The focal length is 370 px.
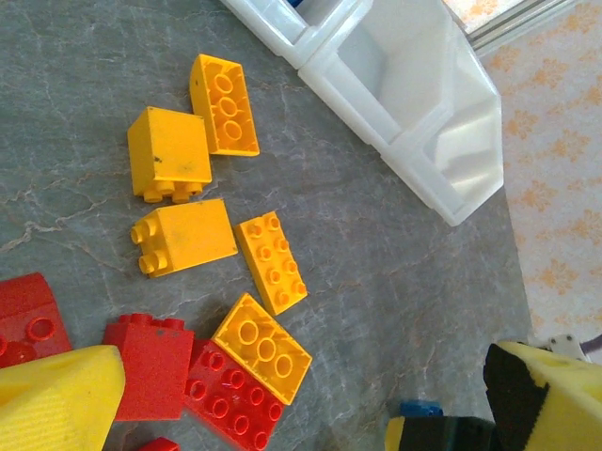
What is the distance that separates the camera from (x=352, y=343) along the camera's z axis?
0.959 ft

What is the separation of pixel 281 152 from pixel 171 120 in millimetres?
109

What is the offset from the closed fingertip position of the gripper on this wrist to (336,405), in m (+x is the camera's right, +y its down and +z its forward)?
(0.028, 0.095, 0.173)

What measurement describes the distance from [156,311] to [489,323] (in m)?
0.430

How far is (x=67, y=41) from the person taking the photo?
19.7cm

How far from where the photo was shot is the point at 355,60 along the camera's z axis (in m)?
0.386

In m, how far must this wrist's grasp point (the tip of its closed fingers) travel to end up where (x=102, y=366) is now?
0.048

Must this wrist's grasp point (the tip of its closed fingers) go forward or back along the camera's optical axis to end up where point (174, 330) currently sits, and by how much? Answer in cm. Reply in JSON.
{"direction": "forward", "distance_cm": 7.6}

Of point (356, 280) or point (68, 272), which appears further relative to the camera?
point (356, 280)

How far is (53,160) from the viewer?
0.180 metres

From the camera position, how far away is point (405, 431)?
0.822ft

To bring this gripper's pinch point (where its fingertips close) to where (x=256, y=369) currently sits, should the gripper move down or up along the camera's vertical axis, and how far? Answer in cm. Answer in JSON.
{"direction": "down", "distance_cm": 4.8}

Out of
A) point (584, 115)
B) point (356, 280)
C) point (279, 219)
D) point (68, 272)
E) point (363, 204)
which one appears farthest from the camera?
point (584, 115)

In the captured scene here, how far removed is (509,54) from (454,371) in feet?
2.083

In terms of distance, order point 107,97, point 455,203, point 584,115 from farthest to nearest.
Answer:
point 584,115
point 455,203
point 107,97

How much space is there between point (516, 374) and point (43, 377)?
0.324ft

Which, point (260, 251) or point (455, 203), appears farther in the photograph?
point (455, 203)

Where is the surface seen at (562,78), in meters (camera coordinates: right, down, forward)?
(0.461, -0.257, 0.635)

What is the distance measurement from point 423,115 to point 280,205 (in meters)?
0.156

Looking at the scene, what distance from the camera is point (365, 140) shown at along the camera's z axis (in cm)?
35.3

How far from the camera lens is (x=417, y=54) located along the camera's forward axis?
0.390m

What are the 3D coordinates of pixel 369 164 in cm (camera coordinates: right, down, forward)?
(7.2, -6.1, 36.6)

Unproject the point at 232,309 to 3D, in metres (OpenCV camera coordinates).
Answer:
(-0.035, 0.046, 0.204)

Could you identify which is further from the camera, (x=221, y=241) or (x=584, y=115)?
(x=584, y=115)

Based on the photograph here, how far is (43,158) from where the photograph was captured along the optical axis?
17.7 centimetres

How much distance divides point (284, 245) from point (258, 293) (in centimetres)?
3.6

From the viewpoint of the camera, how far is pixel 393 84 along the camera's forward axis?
1.299 feet
